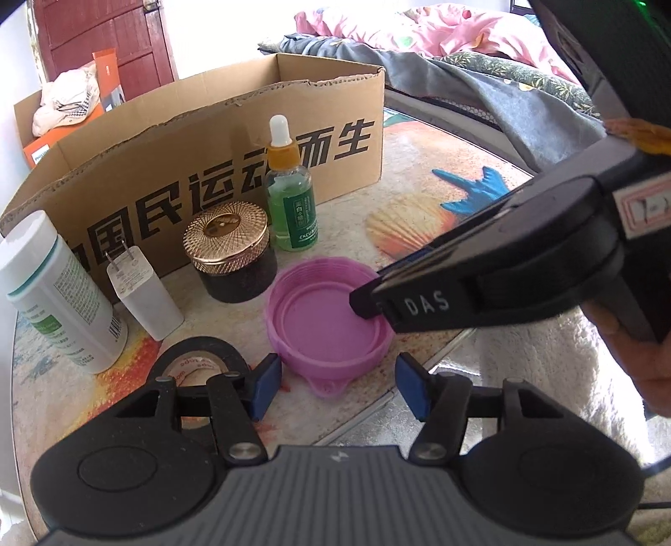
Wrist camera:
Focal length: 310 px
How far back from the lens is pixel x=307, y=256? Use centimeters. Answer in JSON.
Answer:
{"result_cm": 22.6}
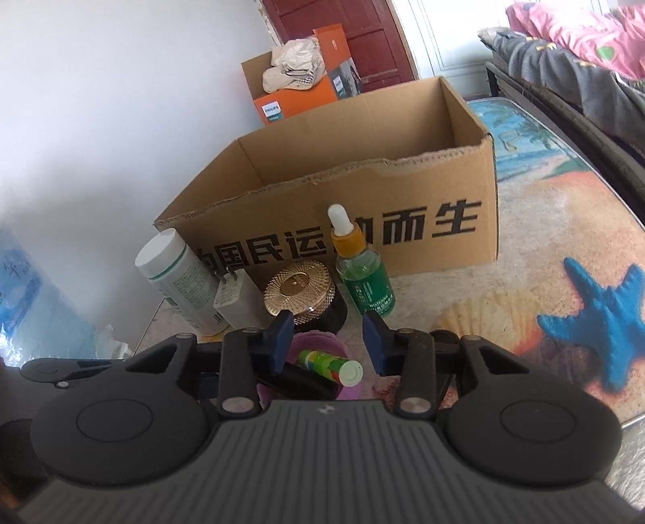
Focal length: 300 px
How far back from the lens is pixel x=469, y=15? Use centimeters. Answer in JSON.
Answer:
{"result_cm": 135.1}
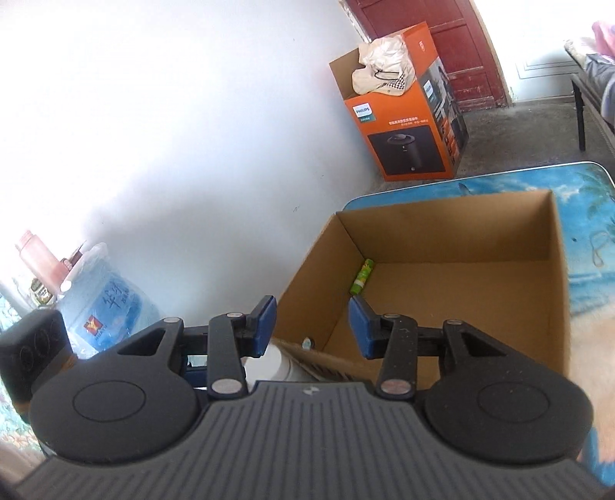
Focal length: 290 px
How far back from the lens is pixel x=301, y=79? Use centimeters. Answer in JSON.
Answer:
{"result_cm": 125.4}
